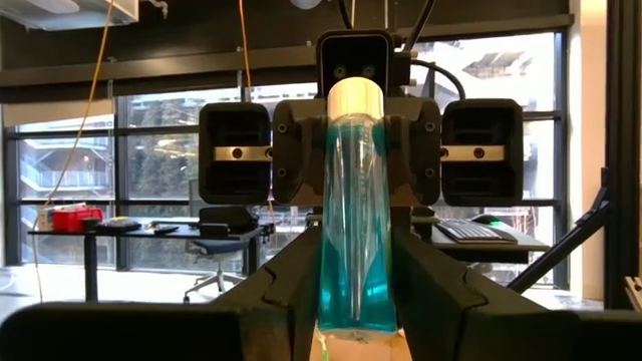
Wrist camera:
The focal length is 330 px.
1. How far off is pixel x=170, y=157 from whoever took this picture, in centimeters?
The camera is 364.5 centimeters from pixel x=170, y=157.
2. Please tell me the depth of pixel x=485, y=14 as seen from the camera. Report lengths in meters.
Close to 3.057 meters.
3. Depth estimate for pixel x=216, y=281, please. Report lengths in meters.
About 3.240 meters from the camera.
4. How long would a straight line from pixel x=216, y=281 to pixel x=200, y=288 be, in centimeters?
Roughly 18.3 centimeters in a straight line.
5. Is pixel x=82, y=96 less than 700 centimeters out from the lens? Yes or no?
Yes
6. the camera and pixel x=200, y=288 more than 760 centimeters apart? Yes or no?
No
